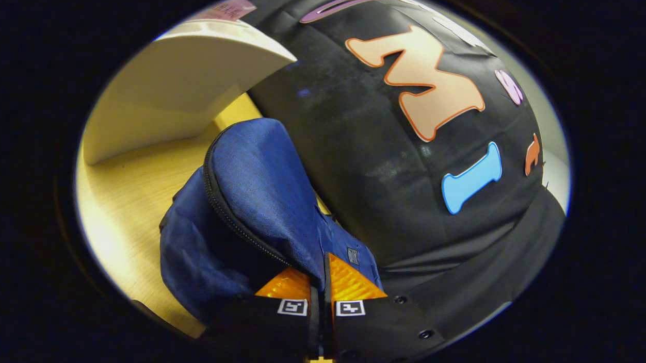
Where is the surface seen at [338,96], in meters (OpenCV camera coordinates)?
(0.037, -0.241, 0.364)

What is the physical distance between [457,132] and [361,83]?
0.29 m

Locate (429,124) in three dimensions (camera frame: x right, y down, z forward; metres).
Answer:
(0.266, -0.165, 0.332)

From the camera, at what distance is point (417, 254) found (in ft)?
1.56

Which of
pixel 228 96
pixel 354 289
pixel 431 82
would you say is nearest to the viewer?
pixel 354 289

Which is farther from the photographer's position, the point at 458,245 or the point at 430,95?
the point at 458,245

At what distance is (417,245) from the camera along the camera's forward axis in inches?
18.22

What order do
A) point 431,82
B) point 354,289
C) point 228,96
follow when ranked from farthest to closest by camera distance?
point 431,82
point 228,96
point 354,289

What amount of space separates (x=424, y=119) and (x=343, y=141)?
0.734 ft

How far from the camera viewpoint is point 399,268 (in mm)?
512

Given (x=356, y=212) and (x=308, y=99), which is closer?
(x=308, y=99)

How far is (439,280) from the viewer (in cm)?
48.8

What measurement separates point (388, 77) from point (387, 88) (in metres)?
0.04

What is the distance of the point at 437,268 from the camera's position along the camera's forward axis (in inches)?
19.13

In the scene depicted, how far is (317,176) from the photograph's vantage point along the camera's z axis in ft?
1.51

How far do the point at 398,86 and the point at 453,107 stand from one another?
6.51 inches

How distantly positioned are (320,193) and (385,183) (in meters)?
0.18

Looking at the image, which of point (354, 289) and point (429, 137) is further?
point (429, 137)

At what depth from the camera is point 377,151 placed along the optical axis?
1.291 ft

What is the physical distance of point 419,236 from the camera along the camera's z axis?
449 mm

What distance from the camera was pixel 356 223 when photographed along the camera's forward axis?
482mm

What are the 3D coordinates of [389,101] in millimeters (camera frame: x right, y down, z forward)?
(160, -222, 338)

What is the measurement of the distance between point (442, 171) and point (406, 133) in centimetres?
15.8
